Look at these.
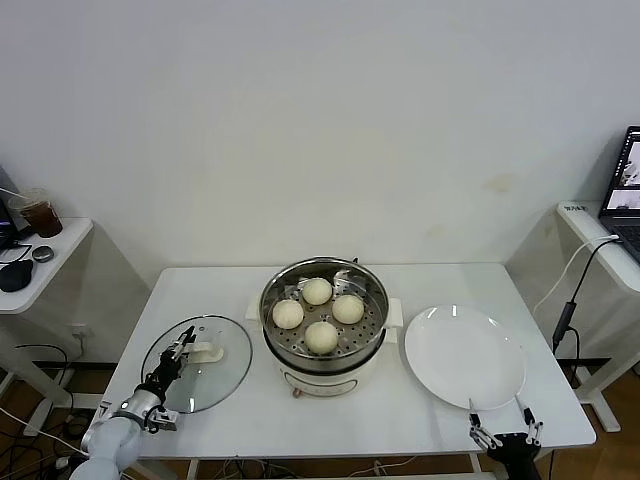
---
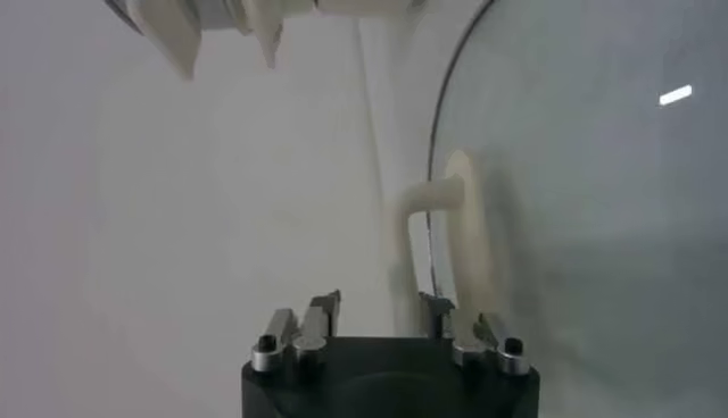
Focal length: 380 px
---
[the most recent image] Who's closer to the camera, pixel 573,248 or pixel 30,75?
pixel 573,248
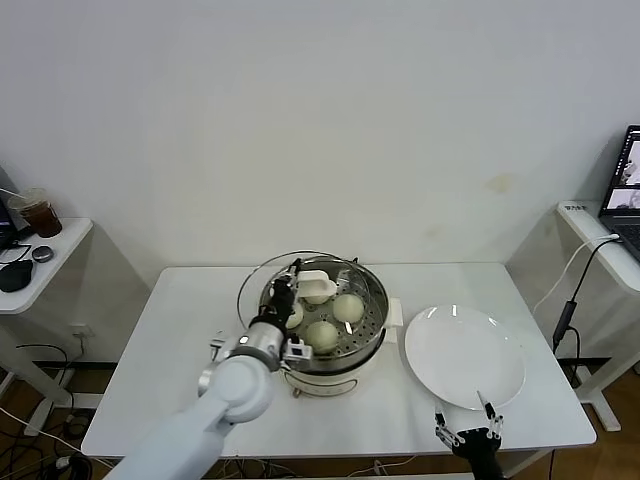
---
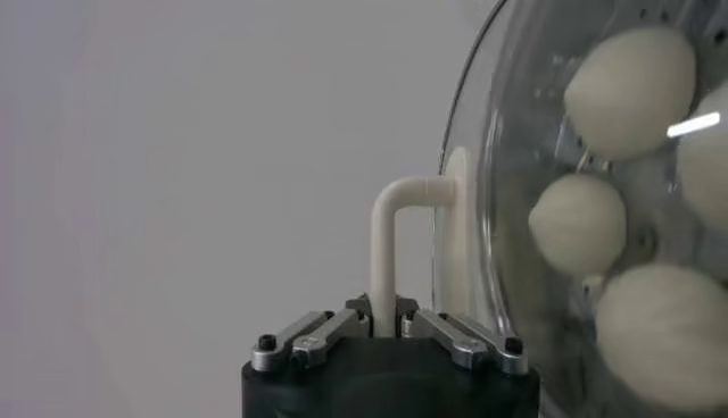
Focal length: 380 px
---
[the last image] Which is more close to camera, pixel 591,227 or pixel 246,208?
pixel 591,227
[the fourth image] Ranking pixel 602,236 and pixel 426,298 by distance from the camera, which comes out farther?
pixel 426,298
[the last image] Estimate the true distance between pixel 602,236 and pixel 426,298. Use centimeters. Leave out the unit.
30.5
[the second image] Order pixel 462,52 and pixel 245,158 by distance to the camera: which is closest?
pixel 462,52
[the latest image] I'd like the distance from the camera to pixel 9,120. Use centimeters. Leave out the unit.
52.3
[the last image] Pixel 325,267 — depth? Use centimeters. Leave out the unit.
53.1
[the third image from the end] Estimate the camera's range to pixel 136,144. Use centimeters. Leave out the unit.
54.4
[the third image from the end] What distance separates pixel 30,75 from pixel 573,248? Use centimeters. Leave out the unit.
71.9
